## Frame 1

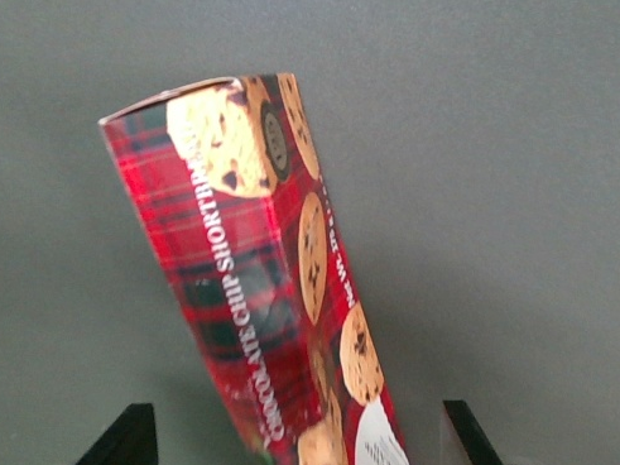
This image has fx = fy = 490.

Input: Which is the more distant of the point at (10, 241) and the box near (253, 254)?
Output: the point at (10, 241)
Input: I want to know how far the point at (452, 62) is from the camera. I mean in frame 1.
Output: about 19.7 cm
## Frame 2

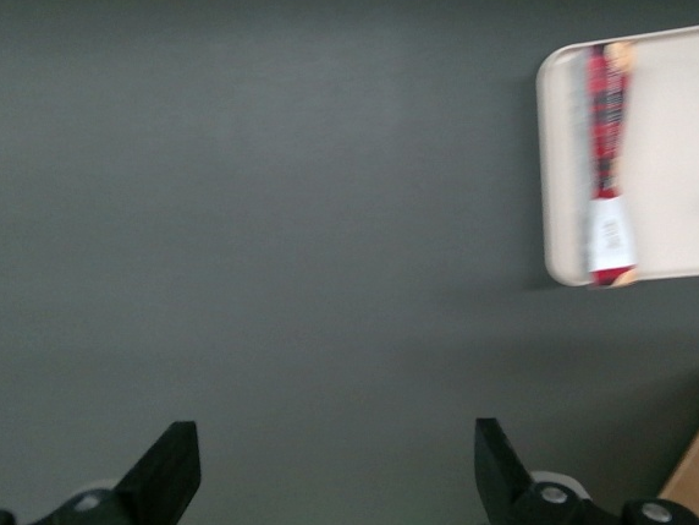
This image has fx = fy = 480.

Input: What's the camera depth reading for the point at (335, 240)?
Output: about 59.5 cm
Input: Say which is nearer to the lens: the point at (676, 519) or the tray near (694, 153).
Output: the point at (676, 519)
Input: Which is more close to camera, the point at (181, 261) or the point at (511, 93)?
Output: the point at (511, 93)
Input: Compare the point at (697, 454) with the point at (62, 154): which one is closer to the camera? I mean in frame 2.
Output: the point at (697, 454)
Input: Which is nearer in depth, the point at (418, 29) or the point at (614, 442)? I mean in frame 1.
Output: the point at (418, 29)
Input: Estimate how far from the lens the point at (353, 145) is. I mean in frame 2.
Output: about 57.0 cm
